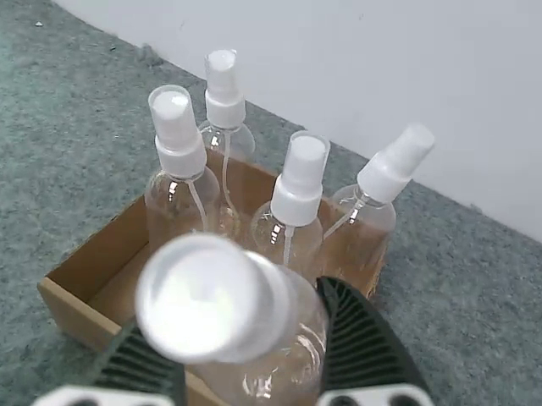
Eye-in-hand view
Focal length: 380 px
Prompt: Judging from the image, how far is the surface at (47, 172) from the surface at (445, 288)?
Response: 0.34 m

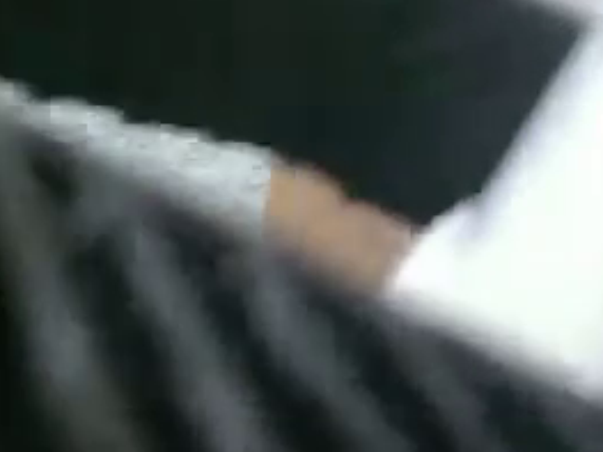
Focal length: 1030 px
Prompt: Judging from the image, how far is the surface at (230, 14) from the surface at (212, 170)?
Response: 0.26 m

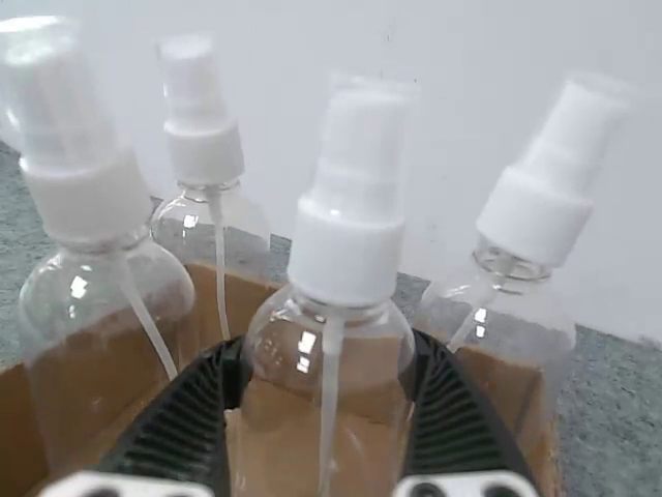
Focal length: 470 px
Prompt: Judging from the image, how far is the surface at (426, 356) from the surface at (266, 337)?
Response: 0.04 m

